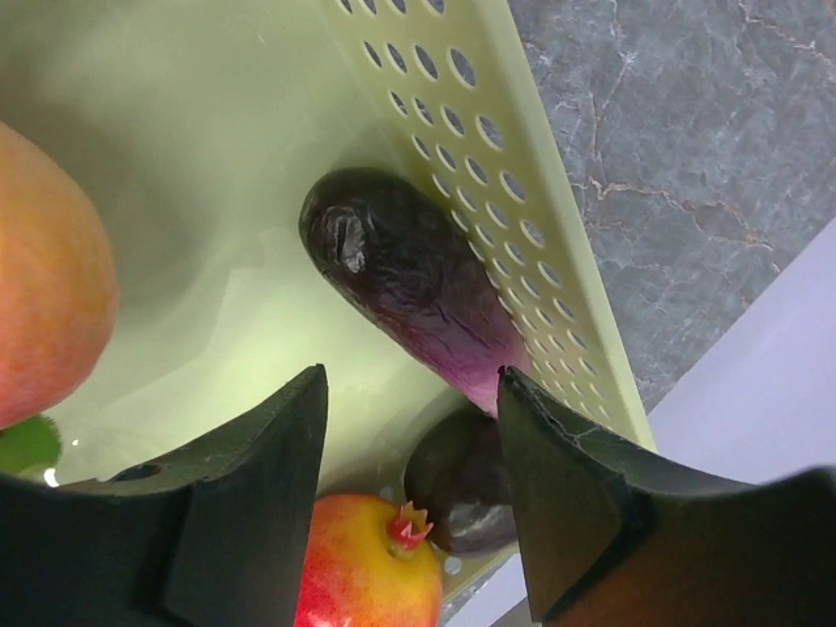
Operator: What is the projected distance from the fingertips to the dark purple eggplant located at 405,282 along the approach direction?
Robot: The dark purple eggplant located at 405,282: 2.4 cm.
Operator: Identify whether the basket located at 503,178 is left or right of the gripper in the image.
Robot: Pretty sure it's right.
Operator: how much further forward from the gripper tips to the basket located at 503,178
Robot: Approx. 2.5 cm.
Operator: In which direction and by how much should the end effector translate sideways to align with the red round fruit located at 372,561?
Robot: 1.6 cm left.
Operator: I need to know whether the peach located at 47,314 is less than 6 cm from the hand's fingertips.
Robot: Nope.
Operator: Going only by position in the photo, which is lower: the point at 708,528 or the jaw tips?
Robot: In the photo, the point at 708,528 appears lower than the jaw tips.
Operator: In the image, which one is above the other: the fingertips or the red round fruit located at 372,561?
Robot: In the image, the fingertips are above the red round fruit located at 372,561.
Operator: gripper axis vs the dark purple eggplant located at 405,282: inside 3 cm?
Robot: Yep.
